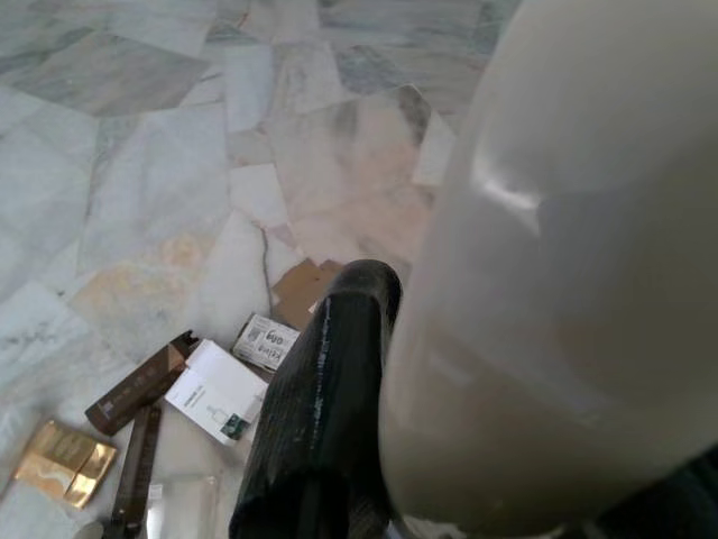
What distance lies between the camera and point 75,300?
2.745 feet

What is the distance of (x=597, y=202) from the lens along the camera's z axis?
0.06m

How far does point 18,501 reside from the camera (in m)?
0.68

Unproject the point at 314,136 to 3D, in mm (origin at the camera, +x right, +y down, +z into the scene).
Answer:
(-101, -291, 1038)

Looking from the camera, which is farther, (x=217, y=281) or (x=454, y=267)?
(x=217, y=281)

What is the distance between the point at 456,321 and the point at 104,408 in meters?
0.79

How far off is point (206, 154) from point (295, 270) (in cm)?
36.7

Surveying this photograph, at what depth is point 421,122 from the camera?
41.71 inches

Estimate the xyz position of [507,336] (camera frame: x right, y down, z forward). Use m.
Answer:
(0.021, 0.010, 0.065)

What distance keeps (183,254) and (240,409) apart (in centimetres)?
34.0

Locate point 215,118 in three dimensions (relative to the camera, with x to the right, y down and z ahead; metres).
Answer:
(-0.337, -0.342, 1.068)

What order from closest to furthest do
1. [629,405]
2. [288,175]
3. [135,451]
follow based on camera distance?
[629,405] → [135,451] → [288,175]

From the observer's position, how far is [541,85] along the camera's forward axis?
6.5 centimetres

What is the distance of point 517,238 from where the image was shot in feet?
0.22

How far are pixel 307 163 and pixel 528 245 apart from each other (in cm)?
96.6

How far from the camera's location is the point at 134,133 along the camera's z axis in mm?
1044

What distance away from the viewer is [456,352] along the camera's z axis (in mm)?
67

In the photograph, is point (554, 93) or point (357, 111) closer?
point (554, 93)

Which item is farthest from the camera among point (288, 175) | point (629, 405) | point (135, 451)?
point (288, 175)

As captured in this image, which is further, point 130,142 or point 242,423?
point 130,142

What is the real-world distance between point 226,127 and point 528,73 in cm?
108.1

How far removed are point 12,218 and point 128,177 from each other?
0.23 meters

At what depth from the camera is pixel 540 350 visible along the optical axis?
6.4cm
